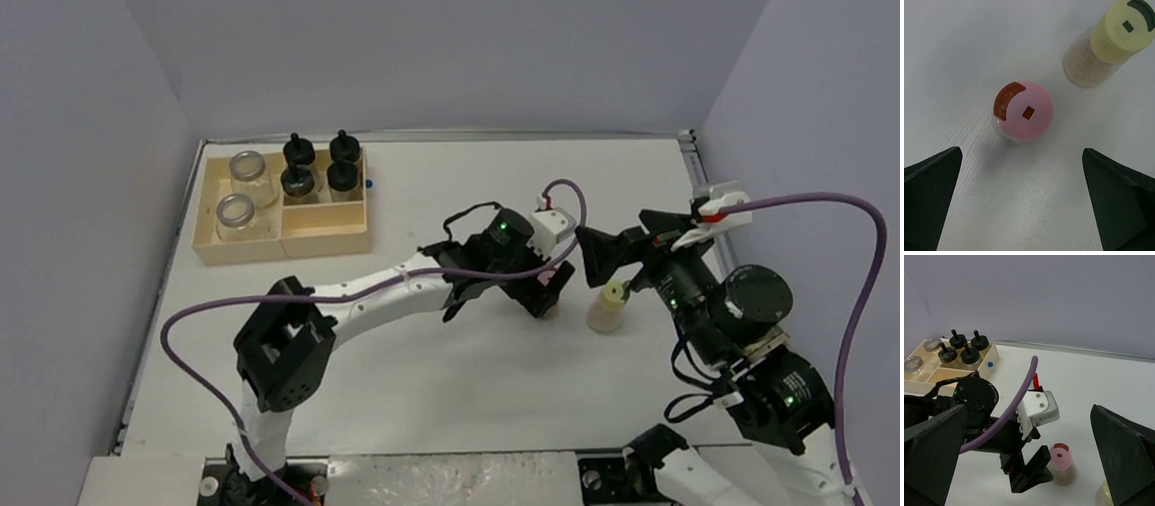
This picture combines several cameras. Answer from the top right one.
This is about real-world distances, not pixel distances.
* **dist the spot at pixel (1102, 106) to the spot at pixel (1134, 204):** 21 cm
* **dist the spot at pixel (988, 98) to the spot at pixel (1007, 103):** 11 cm
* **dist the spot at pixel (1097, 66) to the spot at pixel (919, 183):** 19 cm
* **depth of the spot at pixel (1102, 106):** 27 cm
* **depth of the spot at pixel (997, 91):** 26 cm
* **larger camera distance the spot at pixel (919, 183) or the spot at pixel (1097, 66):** The spot at pixel (1097, 66)
